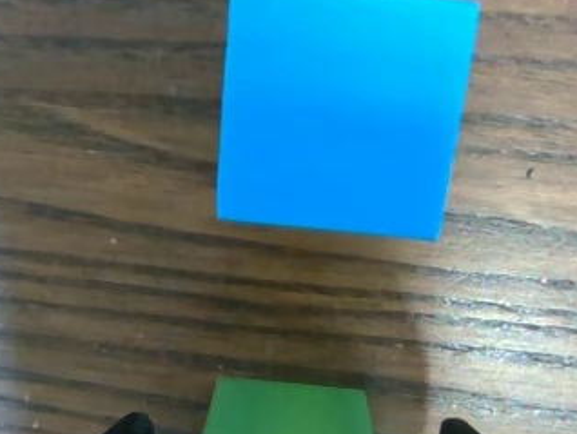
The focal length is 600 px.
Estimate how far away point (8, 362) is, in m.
0.10
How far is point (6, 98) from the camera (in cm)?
8.9
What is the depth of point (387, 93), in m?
0.06
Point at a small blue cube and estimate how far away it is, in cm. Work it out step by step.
Pixel: (349, 57)
Opposite edges: (224, 96), (460, 122)
Size in the image = √((460 - 224)² + (122 - 96)²) = 237 px
True size ≈ 2.5 cm
Distance from the camera = focal length · true size / size in the image = 600 · 2.5 / 237 = 6.3 cm
